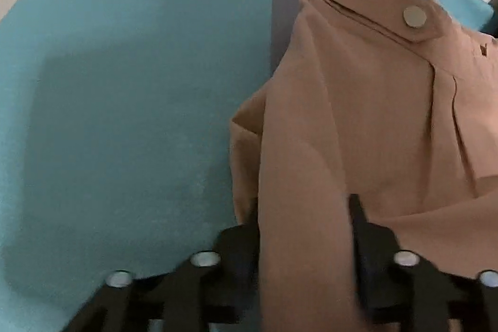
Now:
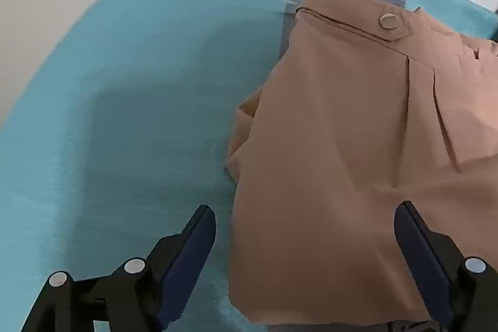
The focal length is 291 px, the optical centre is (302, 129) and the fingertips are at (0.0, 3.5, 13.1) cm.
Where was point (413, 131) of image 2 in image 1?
[439, 155]
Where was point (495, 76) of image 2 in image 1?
out of view
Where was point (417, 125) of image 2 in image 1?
[442, 148]
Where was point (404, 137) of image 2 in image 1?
[430, 163]
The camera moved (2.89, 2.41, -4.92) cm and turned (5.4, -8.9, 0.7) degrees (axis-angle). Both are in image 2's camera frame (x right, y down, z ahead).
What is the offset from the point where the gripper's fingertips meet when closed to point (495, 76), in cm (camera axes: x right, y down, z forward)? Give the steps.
Same point in image 1: out of view, so can't triangulate
Depth by eye ~ 25.0 cm
Right of the camera ~ 20.0 cm
Down from the camera ~ -5.5 cm
Offset = (right, down, depth) - fingertips = (20.0, -5.5, 25.0) - (0.0, 3.5, 13.1) = (20.0, -9.0, 11.9) cm
Between the fingers? no
